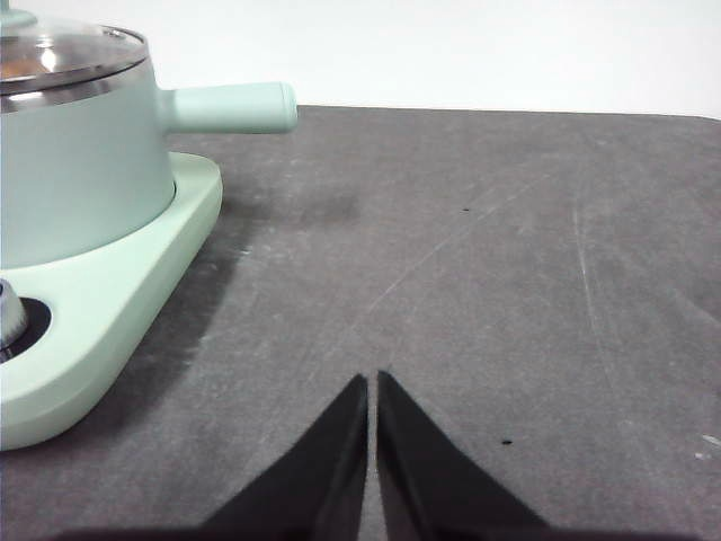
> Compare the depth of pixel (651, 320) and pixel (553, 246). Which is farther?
pixel (553, 246)
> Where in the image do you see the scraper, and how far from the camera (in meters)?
not found
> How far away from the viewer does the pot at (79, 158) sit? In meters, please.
0.258 m
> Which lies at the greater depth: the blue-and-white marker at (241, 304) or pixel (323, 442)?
blue-and-white marker not found
